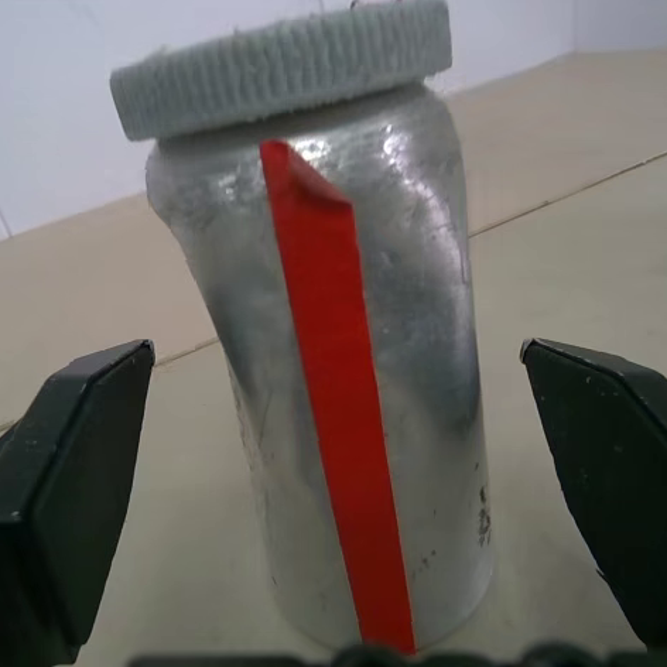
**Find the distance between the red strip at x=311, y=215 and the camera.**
Approx. 6.7 centimetres.

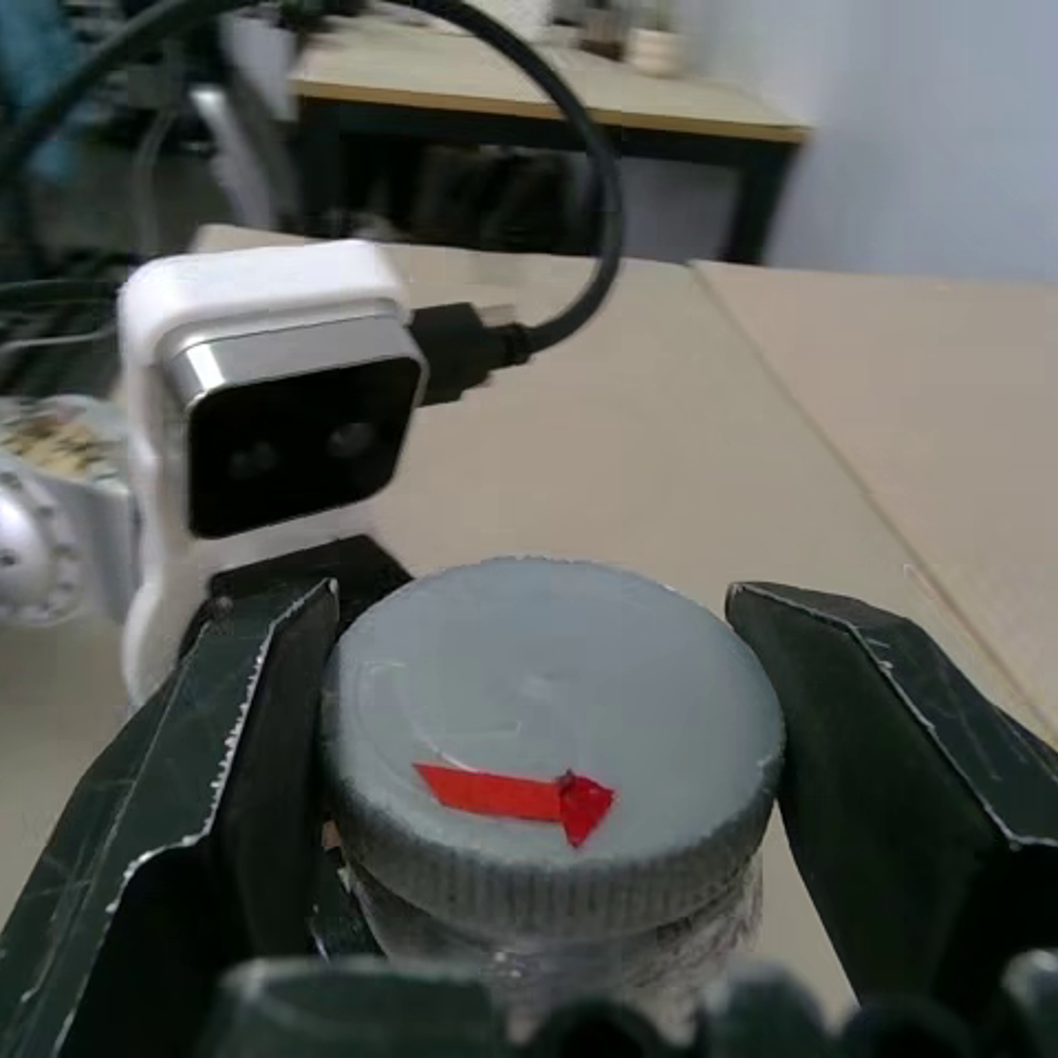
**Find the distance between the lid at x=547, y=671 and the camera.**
Approx. 8.7 centimetres.

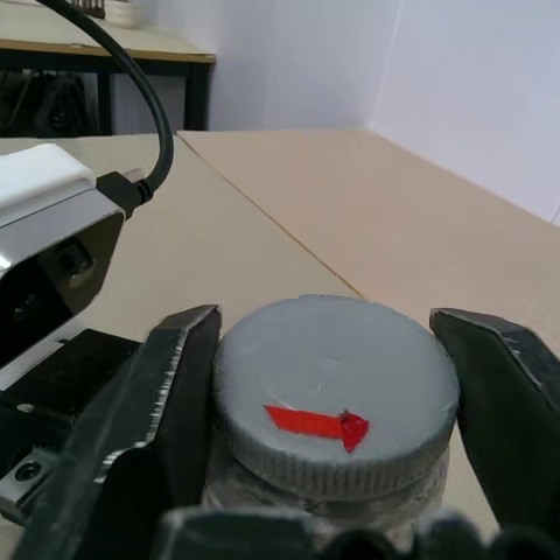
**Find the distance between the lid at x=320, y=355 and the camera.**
Approx. 8.7 centimetres.

